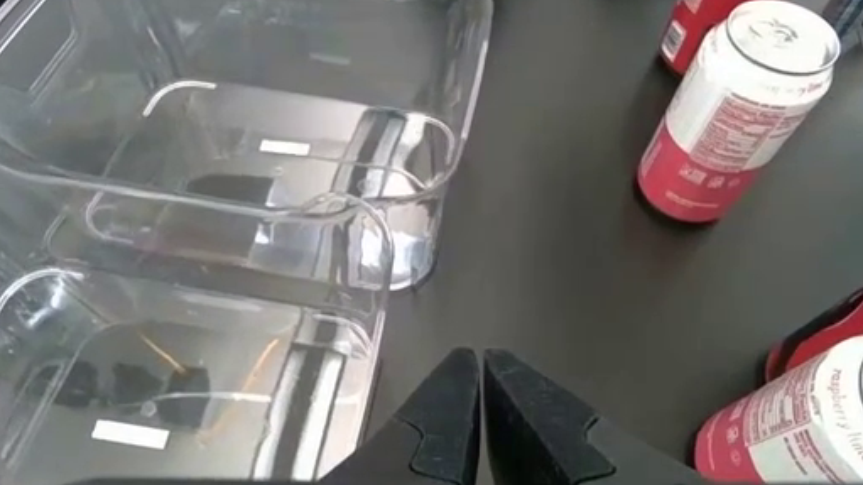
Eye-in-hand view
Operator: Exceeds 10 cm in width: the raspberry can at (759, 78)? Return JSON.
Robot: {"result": false}
